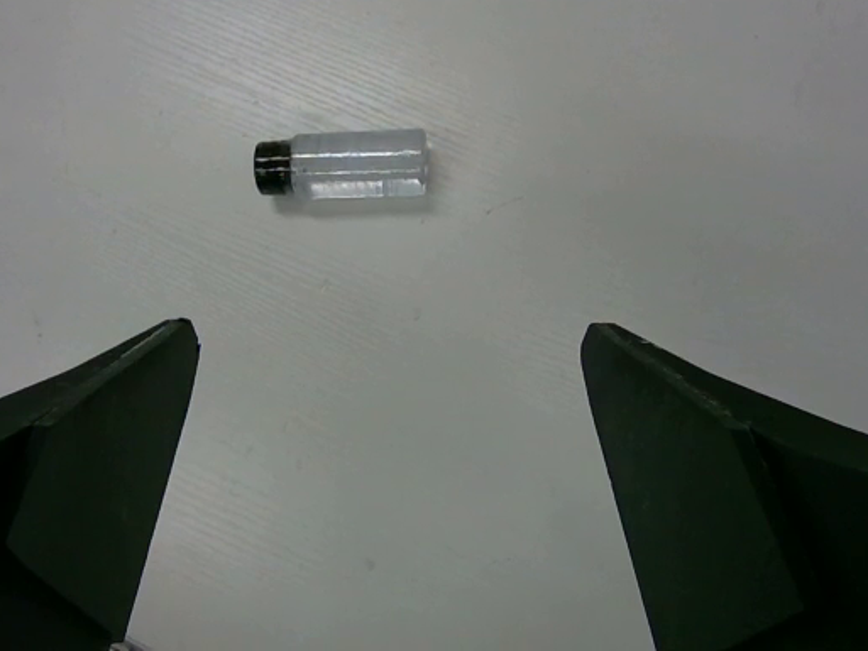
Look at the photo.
Does the distance from the fingertips to the bottle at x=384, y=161, in a straight line, come to at most 10 centimeters? True or false?
Answer: False.
Which sideways direction should the gripper take to stay clear of the black cap at x=273, y=153?
Answer: Right.
